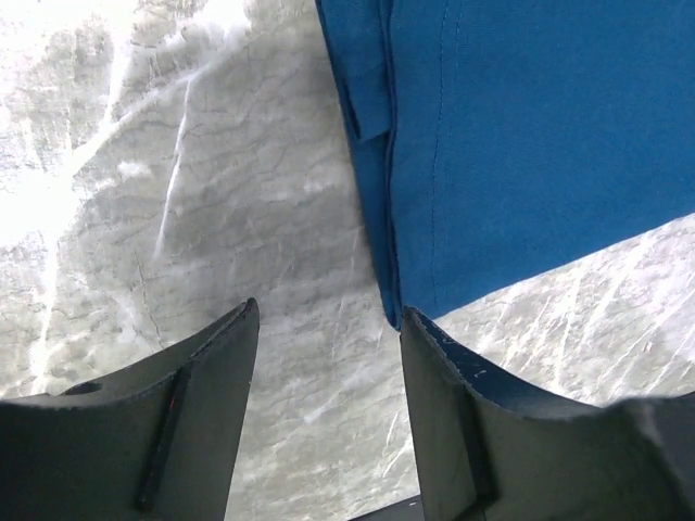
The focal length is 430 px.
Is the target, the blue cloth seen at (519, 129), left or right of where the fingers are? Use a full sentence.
To grasp the blue cloth seen at (519, 129), the jaws have to slide right.
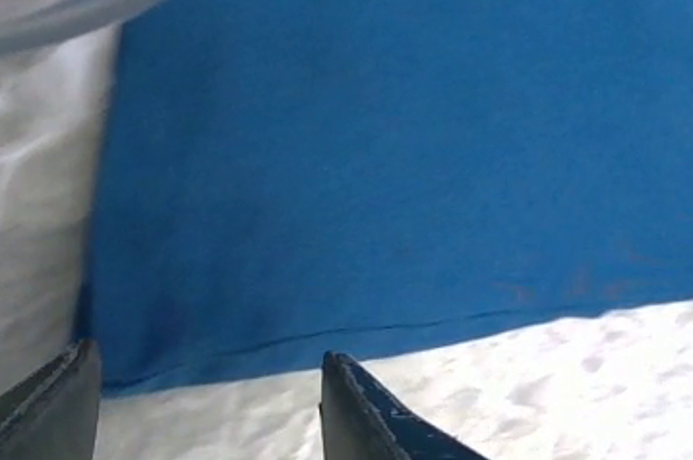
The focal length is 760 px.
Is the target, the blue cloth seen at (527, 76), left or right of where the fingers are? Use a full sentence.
To grasp the blue cloth seen at (527, 76), the jaws have to slide right.
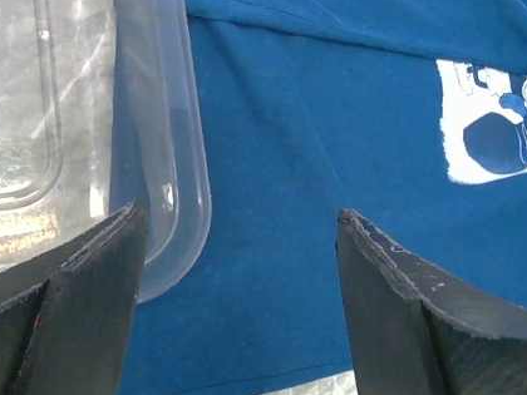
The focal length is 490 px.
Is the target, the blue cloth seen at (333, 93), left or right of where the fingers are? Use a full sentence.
To grasp the blue cloth seen at (333, 93), the jaws have to slide right.
